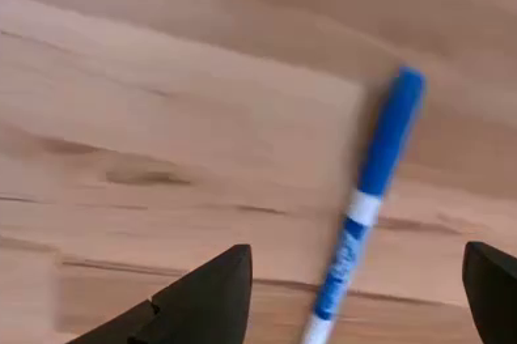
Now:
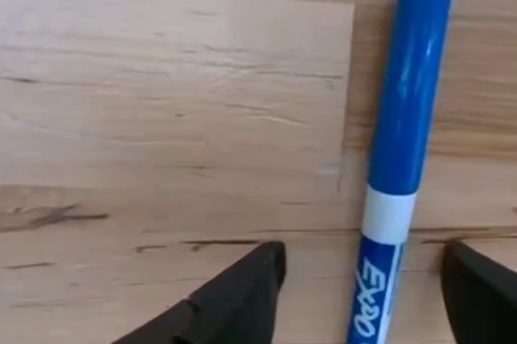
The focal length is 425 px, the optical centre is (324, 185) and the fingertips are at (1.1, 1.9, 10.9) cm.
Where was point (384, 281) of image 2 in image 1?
[356, 247]
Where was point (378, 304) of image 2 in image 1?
[351, 260]
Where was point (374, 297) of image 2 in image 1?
[349, 255]
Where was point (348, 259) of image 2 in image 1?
[331, 227]
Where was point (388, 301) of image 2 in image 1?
[357, 259]
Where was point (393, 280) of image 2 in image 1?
[362, 247]
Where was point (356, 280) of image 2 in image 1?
[334, 239]
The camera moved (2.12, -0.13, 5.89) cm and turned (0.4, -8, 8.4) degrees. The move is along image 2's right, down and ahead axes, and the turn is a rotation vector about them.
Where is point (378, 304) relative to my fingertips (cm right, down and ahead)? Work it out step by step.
In image 1: (351, 260)
Lens distortion: small
Corrected for the turn = (351, 260) rotated by (-0.4, 8, -8.4) degrees = (423, 255)
Shift in y = 255 - 304 = -49 px
Pixels from centre = 255 - 185 = 70 px
Depth = (focal length * move down - pixels from centre * move ahead) / shift = (425 * (-0.13) - 70 * 5.89) / (-49) = (-55.25 - 412.3) / (-49) = -467.55 / (-49) = 9.5 cm
Right of the camera = (x - centre x) * depth / focal length = (378 - 324) * 9.5 / 425 = 1.2 cm
Down from the camera = (y - centre y) * depth / focal length = (304 - 185) * 9.5 / 425 = 2.7 cm
From the fingertips = (right, down, depth) - fingertips = (1.2, 2.7, 9.5) - (1.1, 1.9, 10.9) = (0.1, 0.8, -1.4) cm
Between the fingers? yes
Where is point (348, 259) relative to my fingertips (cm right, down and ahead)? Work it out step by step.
In image 1: (331, 227)
Lens distortion: small
Corrected for the turn = (331, 227) rotated by (-0.4, 8, -8.4) degrees = (397, 225)
Shift in x = 397 - 348 = 49 px
Pixels from centre = 397 - 324 = 73 px
Depth = (focal length * move right - pixels from centre * move ahead) / shift = (425 * 2.12 - 73 * 5.89) / 49 = (901 - 429.97) / 49 = 471.03 / 49 = 9.6 cm
Right of the camera = (x - centre x) * depth / focal length = (348 - 324) * 9.6 / 425 = 0.5 cm
Down from the camera = (y - centre y) * depth / focal length = (259 - 185) * 9.6 / 425 = 1.7 cm
From the fingertips = (right, down, depth) - fingertips = (0.5, 1.7, 9.6) - (1.1, 1.9, 10.9) = (-0.6, -0.2, -1.3) cm
Between the fingers? yes
